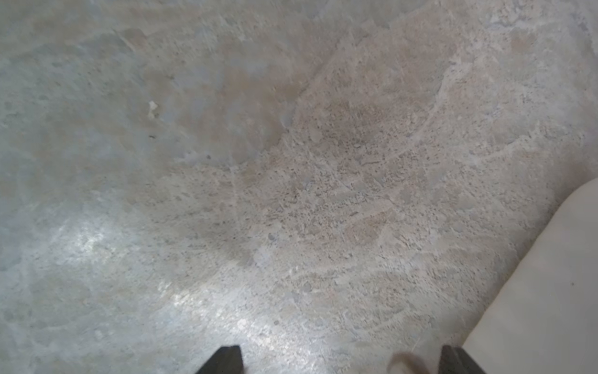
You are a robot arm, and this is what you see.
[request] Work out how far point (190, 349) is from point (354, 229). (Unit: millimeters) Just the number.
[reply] 81
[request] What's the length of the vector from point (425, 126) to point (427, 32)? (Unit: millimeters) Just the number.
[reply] 36
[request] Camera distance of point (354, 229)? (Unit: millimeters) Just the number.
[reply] 141
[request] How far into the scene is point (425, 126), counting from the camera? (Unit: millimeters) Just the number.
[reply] 134
